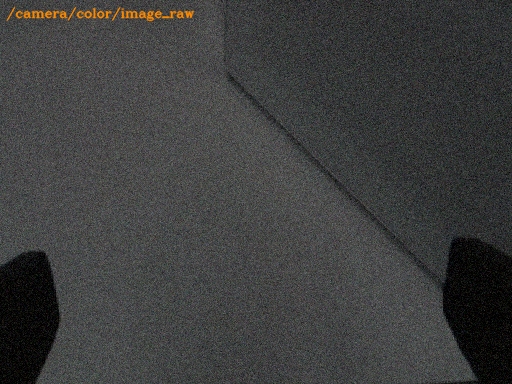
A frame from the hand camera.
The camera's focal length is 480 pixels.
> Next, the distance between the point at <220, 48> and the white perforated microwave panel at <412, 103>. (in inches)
11.9 inches.
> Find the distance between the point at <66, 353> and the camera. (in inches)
13.6 inches.
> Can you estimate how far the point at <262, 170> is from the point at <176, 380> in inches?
7.9 inches.
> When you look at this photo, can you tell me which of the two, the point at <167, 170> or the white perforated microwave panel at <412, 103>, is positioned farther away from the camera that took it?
The point at <167, 170>.
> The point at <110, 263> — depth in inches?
15.4 inches.
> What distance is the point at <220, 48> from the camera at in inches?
22.5 inches.
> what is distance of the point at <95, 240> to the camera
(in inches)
15.8 inches.
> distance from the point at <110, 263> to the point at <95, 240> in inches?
1.0 inches.
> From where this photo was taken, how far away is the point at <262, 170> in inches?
18.1 inches.
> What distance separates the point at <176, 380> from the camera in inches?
13.4 inches.
